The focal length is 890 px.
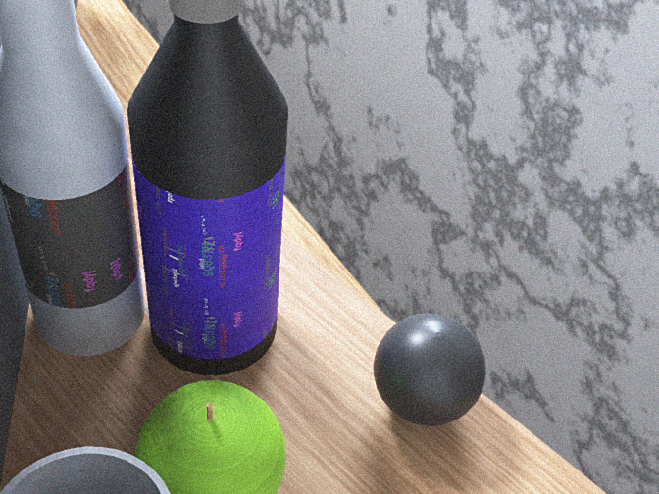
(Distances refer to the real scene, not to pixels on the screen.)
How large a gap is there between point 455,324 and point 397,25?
2.108ft

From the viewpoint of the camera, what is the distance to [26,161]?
378 millimetres

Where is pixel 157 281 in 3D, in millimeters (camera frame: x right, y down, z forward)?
(-84, 17, 434)

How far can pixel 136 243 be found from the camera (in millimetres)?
457

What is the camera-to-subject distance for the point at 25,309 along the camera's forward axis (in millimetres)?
488

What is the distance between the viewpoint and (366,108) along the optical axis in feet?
3.732

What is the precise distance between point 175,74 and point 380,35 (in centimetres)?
73.0

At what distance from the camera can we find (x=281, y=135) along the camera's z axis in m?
0.385

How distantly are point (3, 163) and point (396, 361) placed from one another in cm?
20.2

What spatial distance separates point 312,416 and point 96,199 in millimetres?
157

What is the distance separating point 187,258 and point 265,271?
1.71 inches

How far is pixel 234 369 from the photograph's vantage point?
1.556 ft

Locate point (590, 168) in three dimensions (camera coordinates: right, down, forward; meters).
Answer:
(0.242, -0.073, 0.831)

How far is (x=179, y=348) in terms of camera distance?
0.461 meters

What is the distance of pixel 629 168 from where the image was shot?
79.0cm

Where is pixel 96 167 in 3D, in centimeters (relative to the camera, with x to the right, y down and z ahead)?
(-10.3, -3.5, 39.1)

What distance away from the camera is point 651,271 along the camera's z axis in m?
0.811
